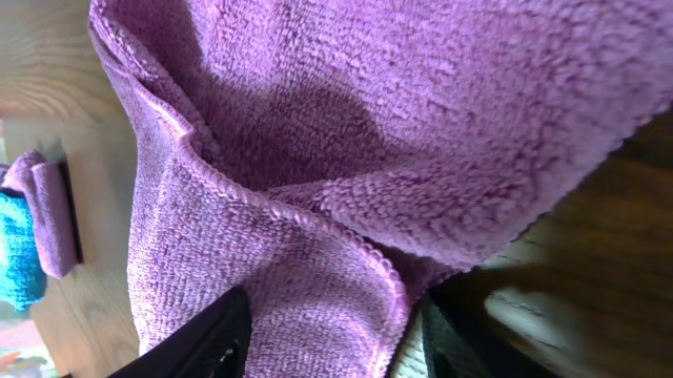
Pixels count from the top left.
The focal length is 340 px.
Comparing how far the spot at (x=48, y=321) and the spot at (x=221, y=287) are from the camera, the nearer is the spot at (x=221, y=287).
As far as I can tell, the spot at (x=390, y=230) is 3 in from the camera.
The range from the camera to the spot at (x=623, y=305) is 3 in.
As far as I can tell, the spot at (x=594, y=327) is 3 in from the camera.
The Euclidean distance from the spot at (x=48, y=321) to the spot at (x=594, y=327) measures 30 in.
The real-world distance between the spot at (x=221, y=287) and the spot at (x=390, y=230) is approximately 2 in.
Straight-line distance, the spot at (x=373, y=108) to the spot at (x=114, y=348): 14 in.
